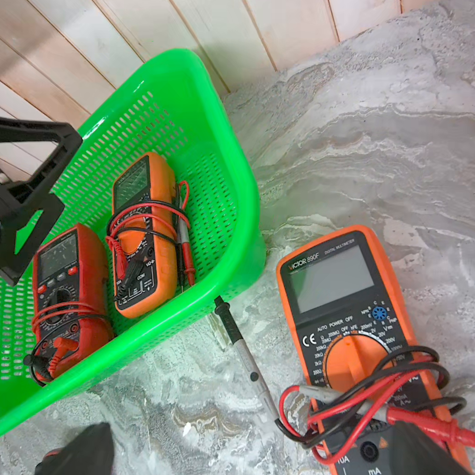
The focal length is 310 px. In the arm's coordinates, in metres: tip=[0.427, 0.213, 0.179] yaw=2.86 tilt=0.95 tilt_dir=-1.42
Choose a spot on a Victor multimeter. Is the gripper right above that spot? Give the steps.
Victor multimeter: at (345, 327)
Going straight down, the gripper lands at: (343, 421)
Error right in the picture ≈ 0.001 m
Error up in the picture ≈ 0.052 m
Picture right, in the arm's axes = (cos(yaw), sin(yaw)) = (cos(2.86), sin(2.86)) = (-0.961, 0.278)
Picture up, in the arm's axes = (-sin(yaw), cos(yaw)) = (-0.278, -0.961)
Move = error right × picture right + error up × picture up = 0.001 × (-0.961, 0.278) + 0.052 × (-0.278, -0.961) = (-0.015, -0.050) m
Target = tip + move = (0.427, 0.213) + (-0.015, -0.050) = (0.412, 0.163) m
Length of the move = √((-0.015)² + (-0.050)²) = 0.052 m
Lined up (within 0.02 m)? 0.052 ≥ 0.02, so no
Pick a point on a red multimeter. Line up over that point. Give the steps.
Red multimeter: at (71, 291)
Going straight down, the gripper lands at: (343, 421)
Error right in the picture ≈ -0.278 m
Error up in the picture ≈ 0.107 m
Picture right, in the arm's axes = (cos(yaw), sin(yaw)) = (cos(2.86), sin(2.86)) = (-0.961, 0.278)
Picture up, in the arm's axes = (-sin(yaw), cos(yaw)) = (-0.278, -0.961)
Move = error right × picture right + error up × picture up = -0.278 × (-0.961, 0.278) + 0.107 × (-0.278, -0.961) = (0.237, -0.180) m
Target = tip + move = (0.427, 0.213) + (0.237, -0.180) = (0.664, 0.033) m
Length of the move = √(0.237² + (-0.180)²) = 0.298 m
Lined up before the move (within 0.02 m)? 0.298 ≥ 0.02, so no
